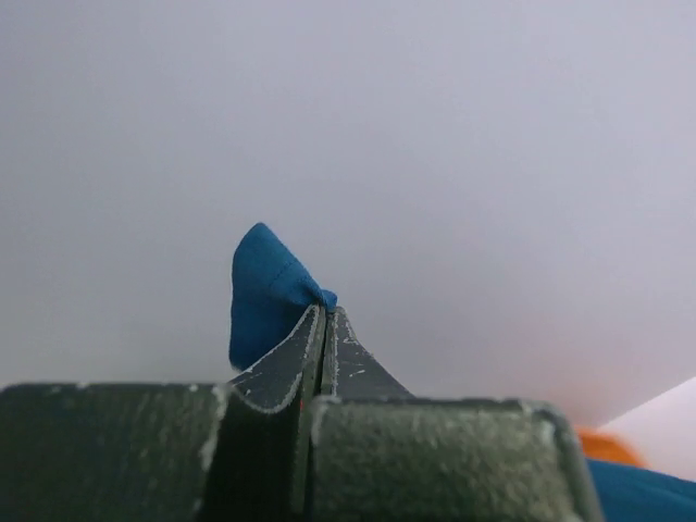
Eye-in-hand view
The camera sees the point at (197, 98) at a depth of 11.2 inches.
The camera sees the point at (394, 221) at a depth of 15.3 inches.
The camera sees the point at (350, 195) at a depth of 14.1 inches.
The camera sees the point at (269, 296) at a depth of 7.9 inches.
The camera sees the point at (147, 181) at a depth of 12.5 inches.
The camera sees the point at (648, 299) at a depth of 22.1 inches.
